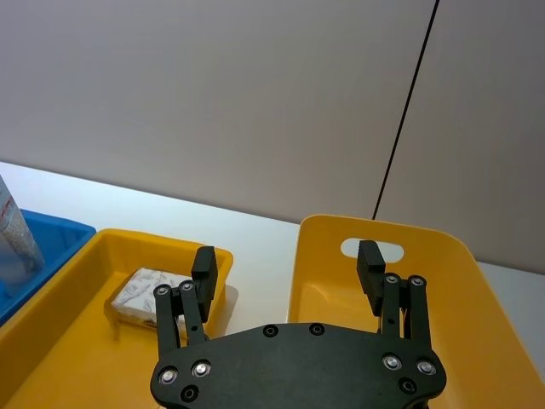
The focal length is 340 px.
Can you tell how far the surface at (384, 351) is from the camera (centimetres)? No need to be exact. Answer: Estimated at 11 cm.
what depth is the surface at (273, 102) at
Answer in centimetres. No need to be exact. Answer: Close to 45 cm.
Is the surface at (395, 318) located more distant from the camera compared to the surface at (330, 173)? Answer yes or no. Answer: No
